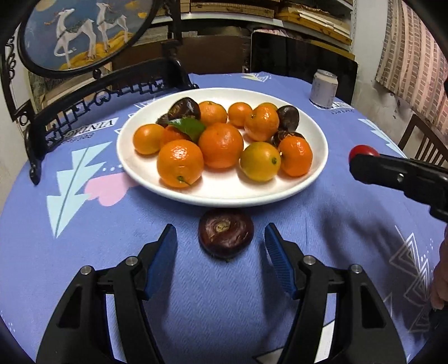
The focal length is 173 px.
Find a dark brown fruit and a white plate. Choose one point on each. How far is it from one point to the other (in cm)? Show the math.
Dark brown fruit: pixel (225, 236), depth ≈ 11.4 cm
White plate: pixel (312, 177), depth ≈ 12.8 cm
Offset across the image ≈ 8.3 cm
Depth offset = 12.8 - 11.4 = 1.4 cm
Distance = √(offset across the image² + depth offset²) = √(8.3² + 1.4²) = 8.4 cm
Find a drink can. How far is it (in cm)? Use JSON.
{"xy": [324, 88], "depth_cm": 30.8}
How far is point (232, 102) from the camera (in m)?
0.278
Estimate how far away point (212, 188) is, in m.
0.157
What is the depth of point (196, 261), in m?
0.120
